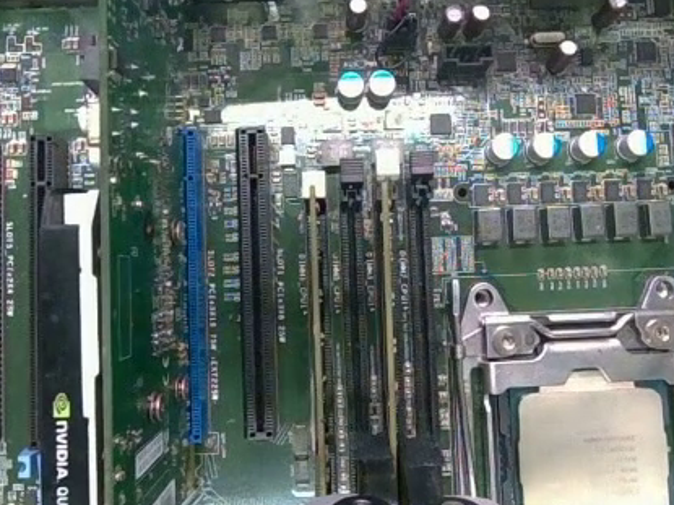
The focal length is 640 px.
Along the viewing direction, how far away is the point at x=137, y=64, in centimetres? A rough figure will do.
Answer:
The point at x=137, y=64 sits about 14 centimetres away.
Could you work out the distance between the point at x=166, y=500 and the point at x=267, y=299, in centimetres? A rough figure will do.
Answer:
Around 6 centimetres.
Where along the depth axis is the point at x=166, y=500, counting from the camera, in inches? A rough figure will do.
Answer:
Its depth is about 6 inches.
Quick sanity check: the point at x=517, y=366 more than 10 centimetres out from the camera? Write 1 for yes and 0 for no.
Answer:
1
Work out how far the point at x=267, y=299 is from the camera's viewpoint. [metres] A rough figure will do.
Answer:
Somewhere near 0.19 metres.
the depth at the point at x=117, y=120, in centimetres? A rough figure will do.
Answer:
The camera is 13 centimetres from the point at x=117, y=120.
